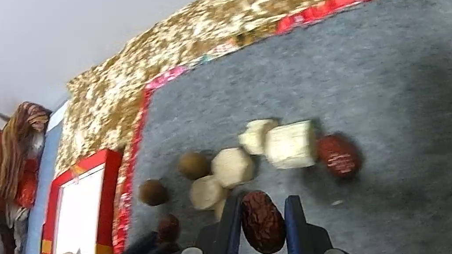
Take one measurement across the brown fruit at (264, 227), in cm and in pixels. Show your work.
Real span ~ 2.8 cm
Edge pixels: (246, 194), (277, 251)
Apparent span = sqrt((277 - 246)**2 + (251 - 194)**2) = 65 px
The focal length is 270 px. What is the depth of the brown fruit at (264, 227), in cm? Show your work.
Distance = focal length * real span / apparent span = 270 * 2.8 / 65 = 11.6 cm
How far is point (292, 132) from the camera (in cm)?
15.5
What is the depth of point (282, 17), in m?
0.215
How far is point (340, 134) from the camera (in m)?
0.159
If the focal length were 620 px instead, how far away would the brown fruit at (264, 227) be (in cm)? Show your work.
Distance = focal length * real span / apparent span = 620 * 2.8 / 65 = 26.7 cm
